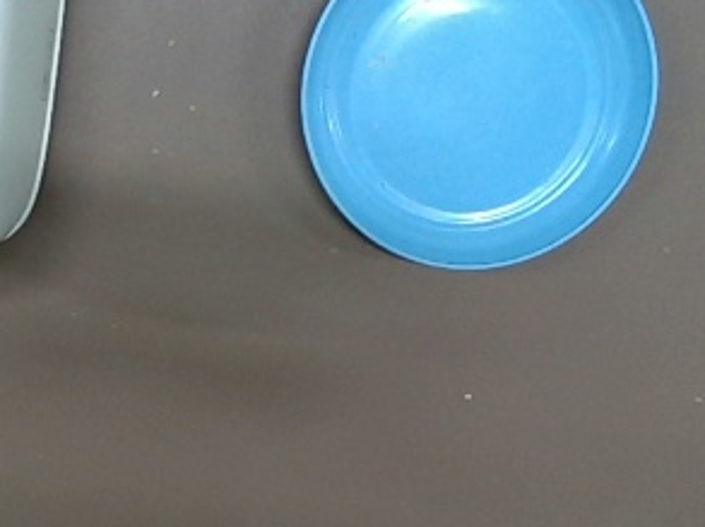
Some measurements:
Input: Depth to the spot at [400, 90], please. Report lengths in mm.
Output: 539 millimetres
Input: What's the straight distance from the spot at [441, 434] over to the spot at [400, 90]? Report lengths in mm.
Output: 221 millimetres
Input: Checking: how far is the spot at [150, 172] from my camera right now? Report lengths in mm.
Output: 537 millimetres
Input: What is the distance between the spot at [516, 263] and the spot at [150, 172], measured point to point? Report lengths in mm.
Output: 228 millimetres
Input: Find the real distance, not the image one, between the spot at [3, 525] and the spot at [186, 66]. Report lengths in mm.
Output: 319 millimetres
